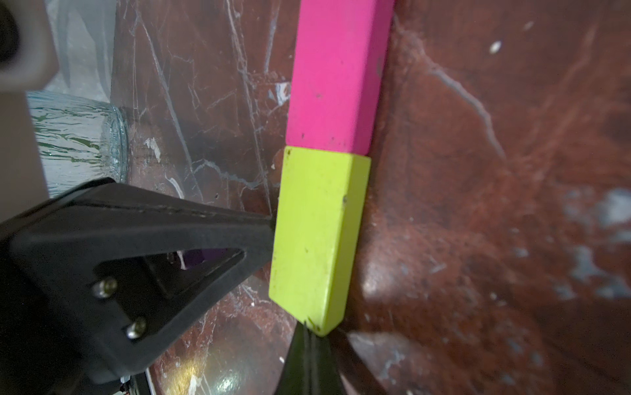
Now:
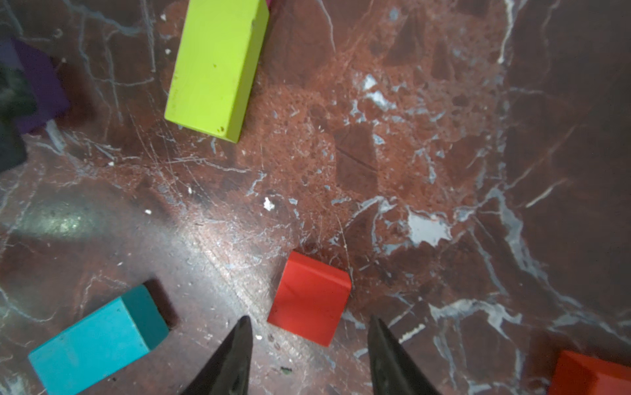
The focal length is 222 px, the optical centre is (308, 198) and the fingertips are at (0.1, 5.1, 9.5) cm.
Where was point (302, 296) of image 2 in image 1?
out of view
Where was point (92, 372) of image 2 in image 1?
out of view
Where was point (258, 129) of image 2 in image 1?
[381, 288]
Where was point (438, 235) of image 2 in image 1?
out of view
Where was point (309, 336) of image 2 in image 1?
out of view
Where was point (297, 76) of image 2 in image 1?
[432, 210]
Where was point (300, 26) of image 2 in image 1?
[424, 134]
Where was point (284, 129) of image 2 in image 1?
[423, 292]
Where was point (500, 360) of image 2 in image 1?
out of view
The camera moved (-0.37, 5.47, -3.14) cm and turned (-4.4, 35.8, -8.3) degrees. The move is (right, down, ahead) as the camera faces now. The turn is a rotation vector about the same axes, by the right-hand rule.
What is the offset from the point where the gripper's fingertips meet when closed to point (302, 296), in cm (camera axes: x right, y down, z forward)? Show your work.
Same point in image 1: out of view, so can't triangulate
Depth by eye ≈ 9.9 cm
Right of the camera ≈ -0.3 cm
Down from the camera ≈ 4.0 cm
From the fingertips = (right, down, depth) - fingertips = (-0.3, 4.0, 9.9) - (0.1, 5.1, 9.5) = (-0.4, -1.1, 0.4) cm
Between the fingers? maybe
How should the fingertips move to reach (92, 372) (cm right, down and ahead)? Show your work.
Same point in image 1: out of view, so can't triangulate
Depth by eye ≈ 10.8 cm
Right of the camera ≈ -10.6 cm
Down from the camera ≈ 7.9 cm
From the fingertips = (right, down, depth) - fingertips = (-10.6, 7.9, 10.8) - (0.1, 5.1, 9.5) = (-10.7, 2.8, 1.3) cm
Between the fingers? no
